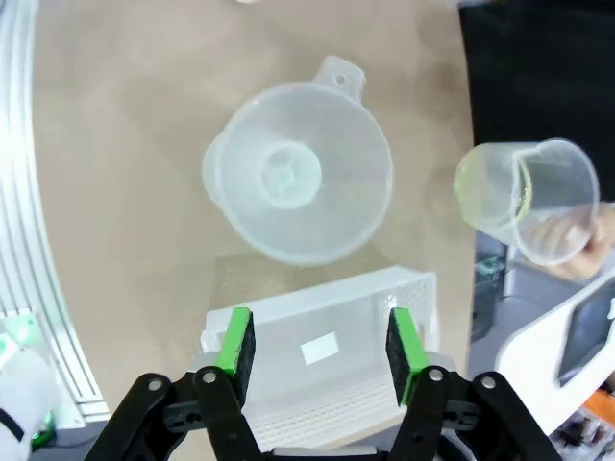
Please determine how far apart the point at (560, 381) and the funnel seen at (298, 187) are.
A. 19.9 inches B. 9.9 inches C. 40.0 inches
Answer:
C.
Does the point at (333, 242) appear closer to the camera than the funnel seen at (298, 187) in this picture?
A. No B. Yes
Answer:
B.
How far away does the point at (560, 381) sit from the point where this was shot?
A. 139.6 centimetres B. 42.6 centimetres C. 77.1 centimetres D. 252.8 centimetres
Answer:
C.
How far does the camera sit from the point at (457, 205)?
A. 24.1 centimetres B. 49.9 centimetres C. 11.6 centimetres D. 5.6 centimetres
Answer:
B.
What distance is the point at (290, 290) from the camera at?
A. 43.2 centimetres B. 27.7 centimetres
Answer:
A.
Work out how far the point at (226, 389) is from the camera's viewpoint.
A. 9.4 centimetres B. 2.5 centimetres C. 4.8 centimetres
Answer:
A.
